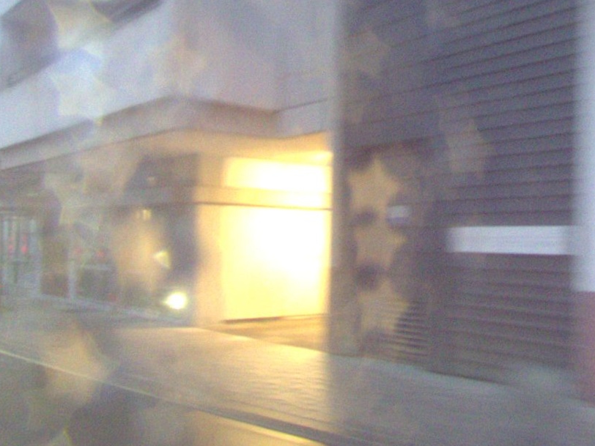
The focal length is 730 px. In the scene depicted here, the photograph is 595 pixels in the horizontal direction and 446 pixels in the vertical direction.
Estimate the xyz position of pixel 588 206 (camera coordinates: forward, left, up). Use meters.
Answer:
(6.46, -2.69, 0.16)

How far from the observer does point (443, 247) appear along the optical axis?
26.8ft

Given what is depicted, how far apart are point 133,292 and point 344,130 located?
26.6ft

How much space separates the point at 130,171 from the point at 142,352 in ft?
20.6

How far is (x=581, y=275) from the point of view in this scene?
6.56m

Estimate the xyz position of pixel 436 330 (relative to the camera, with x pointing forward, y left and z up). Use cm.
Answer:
(826, -159, -120)

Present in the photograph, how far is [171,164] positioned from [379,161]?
6.49 m

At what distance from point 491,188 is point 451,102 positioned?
1.19 m

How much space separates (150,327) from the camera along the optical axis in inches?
558

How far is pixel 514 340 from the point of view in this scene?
23.8 ft

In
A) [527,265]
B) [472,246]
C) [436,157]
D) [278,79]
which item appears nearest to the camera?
[527,265]

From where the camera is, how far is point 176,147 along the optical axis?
1267cm

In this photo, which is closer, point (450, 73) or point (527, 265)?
point (527, 265)

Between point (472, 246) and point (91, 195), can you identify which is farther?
point (91, 195)

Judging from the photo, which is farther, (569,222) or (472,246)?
(472,246)

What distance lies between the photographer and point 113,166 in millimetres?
16068

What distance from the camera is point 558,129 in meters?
6.87

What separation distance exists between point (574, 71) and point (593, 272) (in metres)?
1.92

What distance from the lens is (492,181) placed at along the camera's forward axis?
25.0 feet

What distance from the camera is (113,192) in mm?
16419

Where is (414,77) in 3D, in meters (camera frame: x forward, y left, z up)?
(8.75, -1.42, 1.71)

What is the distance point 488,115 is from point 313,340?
17.6ft

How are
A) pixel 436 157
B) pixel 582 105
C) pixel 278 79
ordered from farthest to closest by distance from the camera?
1. pixel 278 79
2. pixel 436 157
3. pixel 582 105
